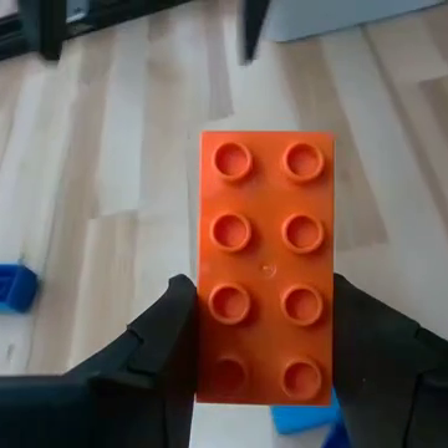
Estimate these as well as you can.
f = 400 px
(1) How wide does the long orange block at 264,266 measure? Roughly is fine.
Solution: Around 0.03 m, I'd say.
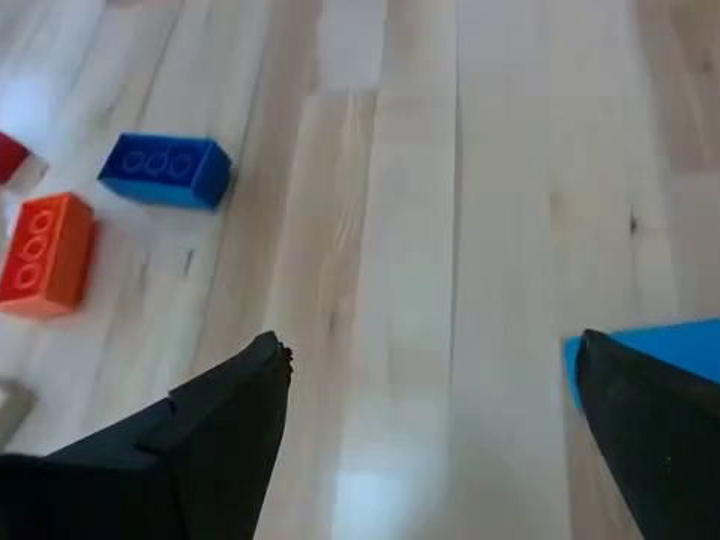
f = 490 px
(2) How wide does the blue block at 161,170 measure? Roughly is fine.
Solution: Around 0.04 m, I'd say.
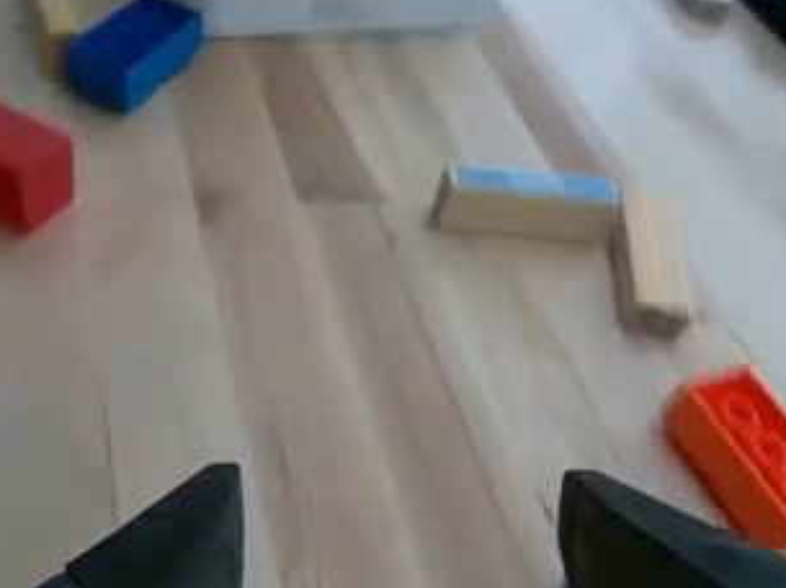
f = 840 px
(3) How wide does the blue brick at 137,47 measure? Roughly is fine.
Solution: Around 0.03 m, I'd say.
